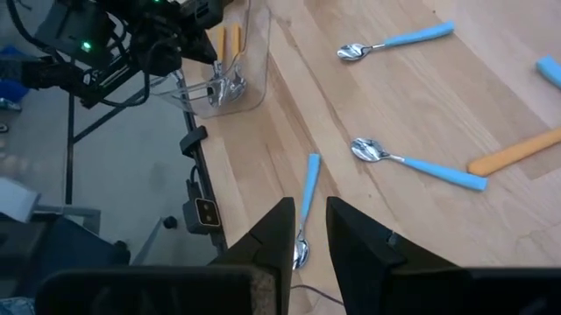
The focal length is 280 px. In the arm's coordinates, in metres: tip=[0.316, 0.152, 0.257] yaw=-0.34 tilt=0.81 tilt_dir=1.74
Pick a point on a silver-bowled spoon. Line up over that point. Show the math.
Silver-bowled spoon: pixel (366, 149)
Going straight down, the gripper lands at: (393, 239)
Gap right in the picture ≈ -0.019 m
Gap up in the picture ≈ 0.113 m
Picture right, in the arm's axes = (cos(yaw), sin(yaw)) = (cos(-0.34), sin(-0.34)) = (0.943, -0.333)
Picture up, in the arm's axes = (-sin(yaw), cos(yaw)) = (0.333, 0.943)
Move = gap right × picture right + gap up × picture up = -0.019 × (0.943, -0.333) + 0.113 × (0.333, 0.943) = (0.020, 0.113) m
New position = tip + move = (0.316, 0.152) + (0.020, 0.113) = (0.336, 0.265) m
Distance to move = √(0.020² + 0.113²) = 0.115 m
Lined up before moving (within 0.02 m)? 0.115 ≥ 0.02, so no
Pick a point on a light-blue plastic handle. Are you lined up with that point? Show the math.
Light-blue plastic handle: pixel (435, 31)
Going straight down, the gripper lands at: (393, 239)
Gap right in the picture ≈ 0.086 m
Gap up in the picture ≈ 0.270 m
Picture right, in the arm's axes = (cos(yaw), sin(yaw)) = (cos(-0.34), sin(-0.34)) = (0.943, -0.333)
Picture up, in the arm's axes = (-sin(yaw), cos(yaw)) = (0.333, 0.943)
Move = gap right × picture right + gap up × picture up = 0.086 × (0.943, -0.333) + 0.270 × (0.333, 0.943) = (0.171, 0.226) m
New position = tip + move = (0.316, 0.152) + (0.171, 0.226) = (0.487, 0.378) m
Distance to move = √(0.171² + 0.226²) = 0.283 m
Lined up (within 0.02 m)? 0.283 ≥ 0.02, so no
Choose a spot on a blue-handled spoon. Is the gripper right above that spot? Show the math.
Blue-handled spoon: pixel (353, 52)
Going straight down, the gripper lands at: (393, 239)
Gap right in the picture ≈ -0.023 m
Gap up in the picture ≈ 0.270 m
Picture right, in the arm's axes = (cos(yaw), sin(yaw)) = (cos(-0.34), sin(-0.34)) = (0.943, -0.333)
Picture up, in the arm's axes = (-sin(yaw), cos(yaw)) = (0.333, 0.943)
Move = gap right × picture right + gap up × picture up = -0.023 × (0.943, -0.333) + 0.270 × (0.333, 0.943) = (0.068, 0.262) m
New position = tip + move = (0.316, 0.152) + (0.068, 0.262) = (0.384, 0.414) m
Distance to move = √(0.068² + 0.262²) = 0.271 m
Lined up (within 0.02 m)? 0.271 ≥ 0.02, so no
